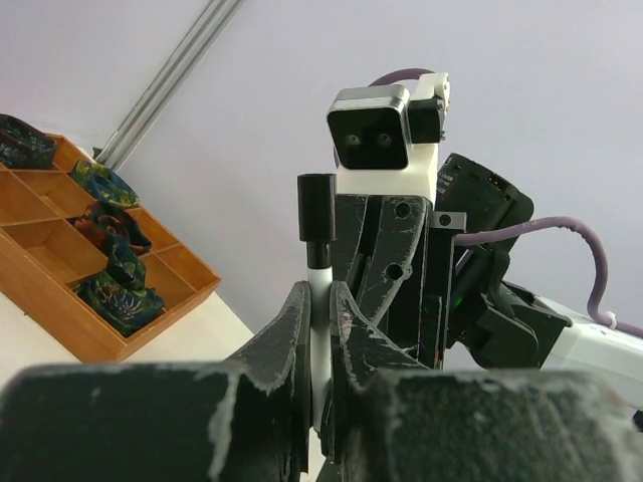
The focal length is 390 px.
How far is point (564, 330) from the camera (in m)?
0.282
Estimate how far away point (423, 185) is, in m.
0.217
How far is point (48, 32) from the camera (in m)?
0.566
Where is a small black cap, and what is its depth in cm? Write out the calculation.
Location: (315, 188)
Opposite edges: (316, 174), (316, 241)
Size in the image = 241 - 174 = 67 px
Physical size: about 2.3 cm
Depth = focal length * physical size / size in the image = 390 * 2.3 / 67 = 13.4 cm
